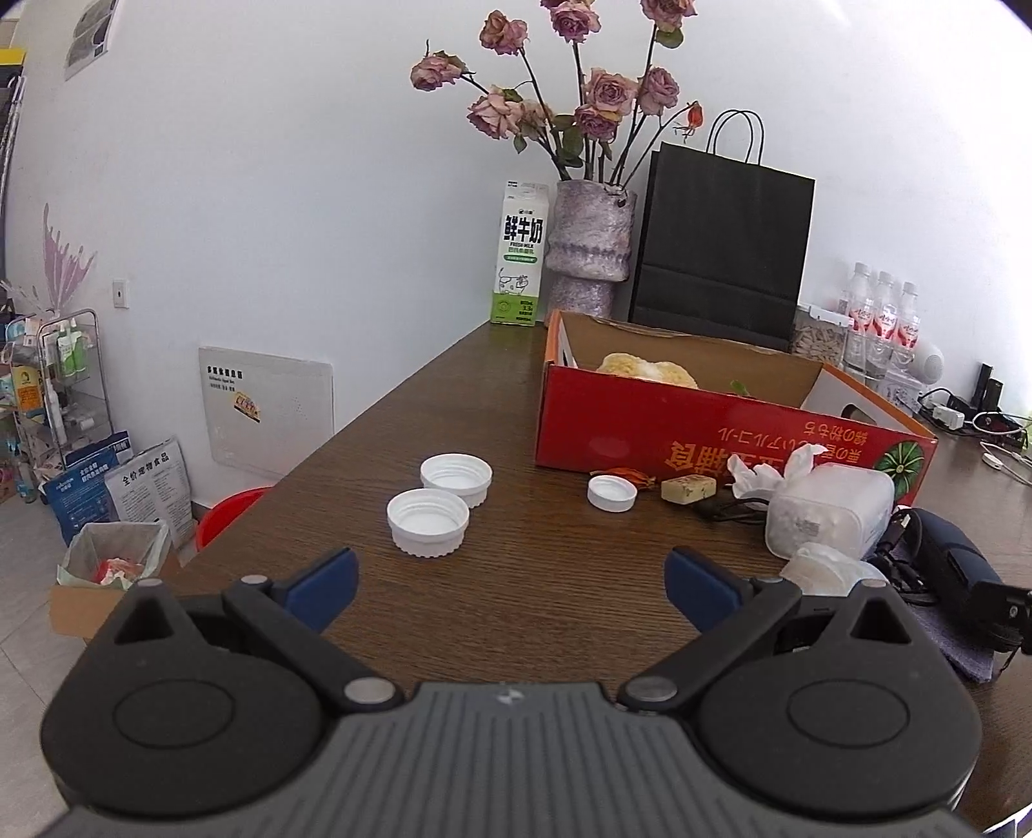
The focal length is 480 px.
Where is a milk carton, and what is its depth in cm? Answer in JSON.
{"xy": [520, 255], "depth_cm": 71.3}
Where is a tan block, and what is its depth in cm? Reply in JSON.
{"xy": [689, 488], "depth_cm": 28.0}
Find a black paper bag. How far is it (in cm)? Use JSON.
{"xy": [726, 245], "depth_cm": 63.4}
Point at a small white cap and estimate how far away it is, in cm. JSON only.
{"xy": [611, 494], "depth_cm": 28.9}
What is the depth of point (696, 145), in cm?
65.6
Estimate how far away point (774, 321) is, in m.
0.647
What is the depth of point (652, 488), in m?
0.308
